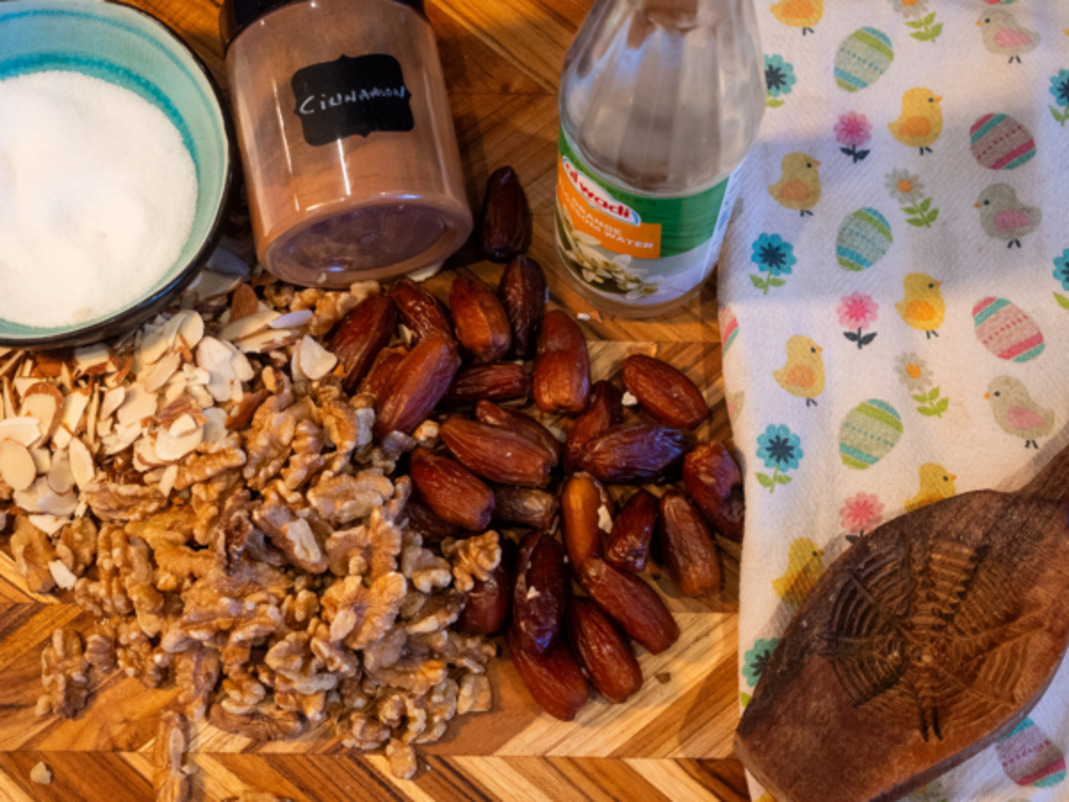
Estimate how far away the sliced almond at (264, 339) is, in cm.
35.6
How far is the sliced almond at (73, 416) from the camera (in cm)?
35.2
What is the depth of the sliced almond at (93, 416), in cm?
35.1
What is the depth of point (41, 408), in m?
0.352
